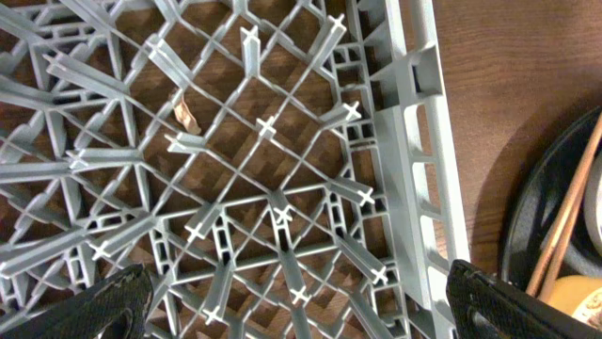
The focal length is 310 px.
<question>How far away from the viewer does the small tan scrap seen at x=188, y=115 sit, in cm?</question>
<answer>25.7 cm</answer>
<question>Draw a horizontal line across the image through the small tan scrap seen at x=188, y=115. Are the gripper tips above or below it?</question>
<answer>Below</answer>
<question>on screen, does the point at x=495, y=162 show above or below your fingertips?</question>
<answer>Above</answer>
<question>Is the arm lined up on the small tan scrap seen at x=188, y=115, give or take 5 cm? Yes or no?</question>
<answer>No</answer>
